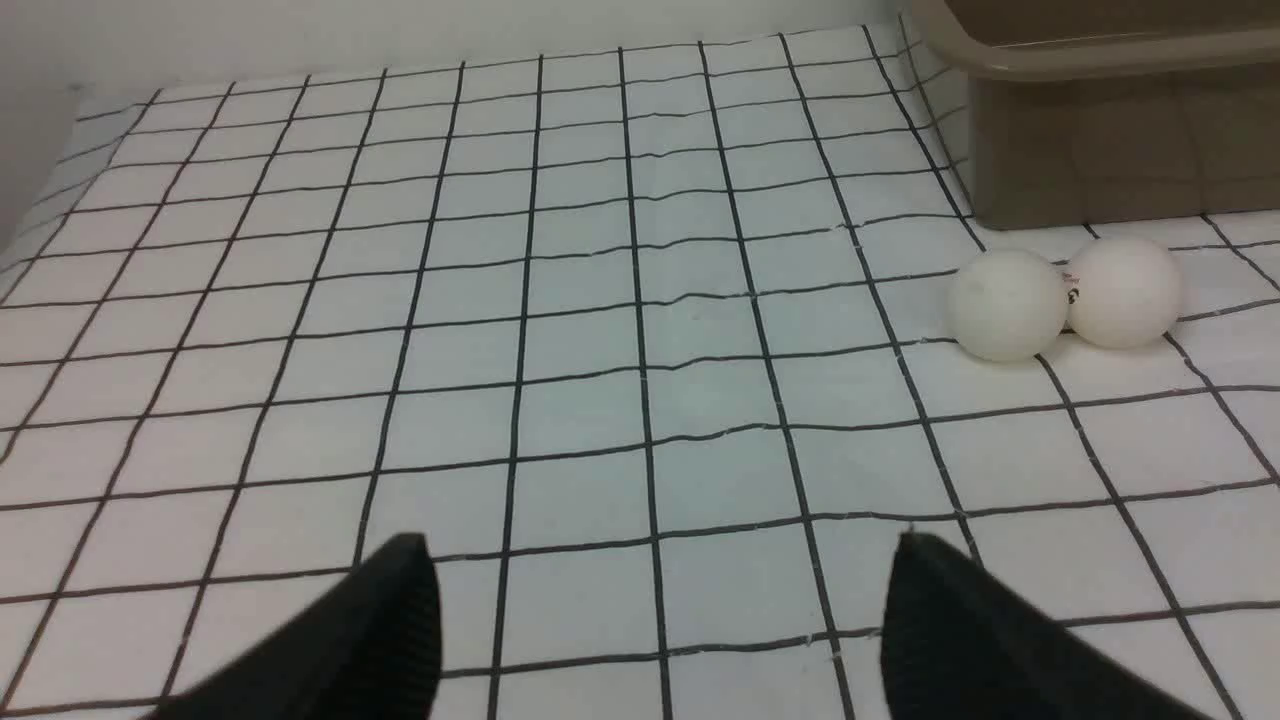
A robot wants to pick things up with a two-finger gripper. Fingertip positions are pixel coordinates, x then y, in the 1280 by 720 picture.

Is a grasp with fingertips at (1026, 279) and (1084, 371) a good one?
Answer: Yes

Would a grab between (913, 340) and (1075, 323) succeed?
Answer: No

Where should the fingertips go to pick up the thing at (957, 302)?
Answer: [[943, 290], [1188, 348]]

